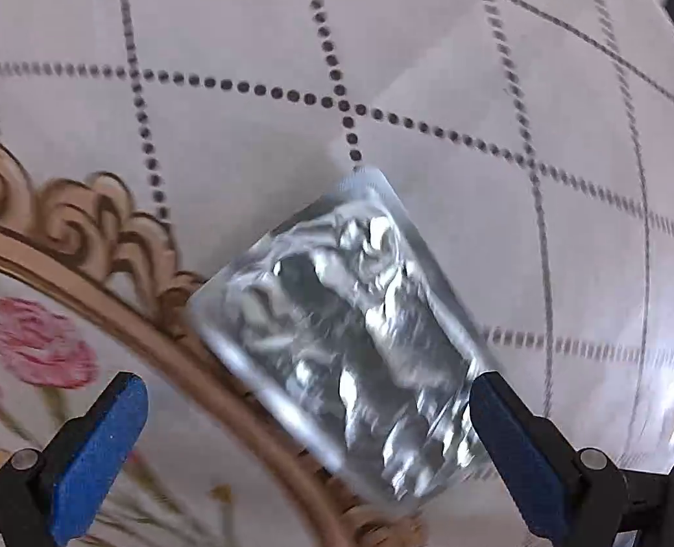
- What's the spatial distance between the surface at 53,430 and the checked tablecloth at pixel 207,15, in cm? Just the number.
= 15.8
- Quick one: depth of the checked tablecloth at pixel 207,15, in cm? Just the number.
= 9.7
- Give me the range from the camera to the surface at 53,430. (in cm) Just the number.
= 11.7
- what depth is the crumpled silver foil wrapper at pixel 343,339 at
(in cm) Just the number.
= 11.8
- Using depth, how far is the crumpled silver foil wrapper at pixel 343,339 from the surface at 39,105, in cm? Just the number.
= 12.5
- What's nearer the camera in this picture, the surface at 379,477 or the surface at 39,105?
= surface at 39,105
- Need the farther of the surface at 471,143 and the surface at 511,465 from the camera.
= surface at 471,143
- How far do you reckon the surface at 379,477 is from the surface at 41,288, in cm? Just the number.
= 13.3
